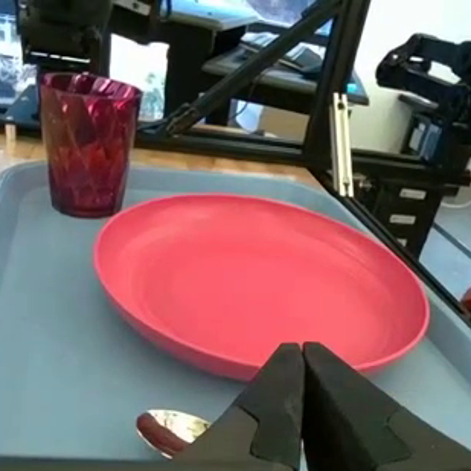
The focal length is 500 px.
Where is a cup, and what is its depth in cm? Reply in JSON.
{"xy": [89, 104], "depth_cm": 41.1}
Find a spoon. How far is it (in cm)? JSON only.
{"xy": [171, 429], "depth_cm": 25.6}
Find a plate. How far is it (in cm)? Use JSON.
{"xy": [238, 275], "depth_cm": 42.5}
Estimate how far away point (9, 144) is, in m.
0.600
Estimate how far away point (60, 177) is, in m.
0.449
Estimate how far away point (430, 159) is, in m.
0.804
